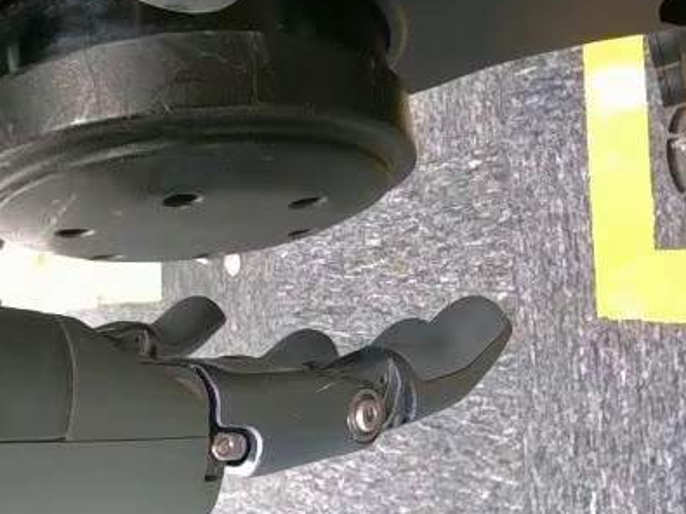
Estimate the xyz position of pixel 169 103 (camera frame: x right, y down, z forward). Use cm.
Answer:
(-3.9, -3.5, 17.2)

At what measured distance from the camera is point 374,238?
932 millimetres

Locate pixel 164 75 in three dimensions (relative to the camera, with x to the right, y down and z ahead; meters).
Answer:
(-0.041, -0.041, 0.173)

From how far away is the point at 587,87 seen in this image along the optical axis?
28.80 inches

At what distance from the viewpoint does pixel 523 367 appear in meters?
0.78

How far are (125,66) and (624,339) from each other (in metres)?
0.62

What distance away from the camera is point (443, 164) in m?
0.85

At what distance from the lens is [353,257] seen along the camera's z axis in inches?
37.57

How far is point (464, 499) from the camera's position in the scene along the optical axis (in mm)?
825

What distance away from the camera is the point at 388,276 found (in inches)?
35.88

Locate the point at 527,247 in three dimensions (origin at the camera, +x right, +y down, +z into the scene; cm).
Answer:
(17.9, -1.0, 77.7)

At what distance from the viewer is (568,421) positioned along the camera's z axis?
0.74 metres

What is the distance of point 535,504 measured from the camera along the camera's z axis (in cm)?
76.3
